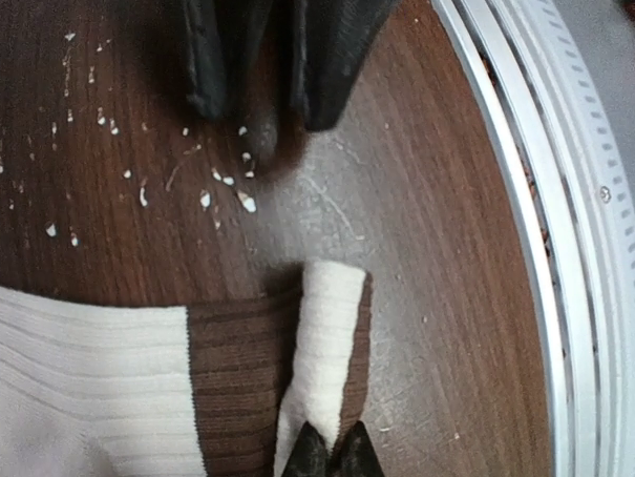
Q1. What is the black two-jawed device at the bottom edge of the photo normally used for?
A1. Gripping and holding objects

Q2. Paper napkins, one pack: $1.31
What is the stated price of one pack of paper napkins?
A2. $1.31

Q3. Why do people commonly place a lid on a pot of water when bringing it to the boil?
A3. A lid retains the heat, so the water boils sooner.

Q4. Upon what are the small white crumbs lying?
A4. The crumbs are lying on the dark brown wood-grain surface.

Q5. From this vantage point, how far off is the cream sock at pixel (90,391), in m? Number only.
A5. 0.08

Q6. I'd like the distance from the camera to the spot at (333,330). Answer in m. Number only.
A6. 0.08

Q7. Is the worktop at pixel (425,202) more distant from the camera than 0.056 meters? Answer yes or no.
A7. yes

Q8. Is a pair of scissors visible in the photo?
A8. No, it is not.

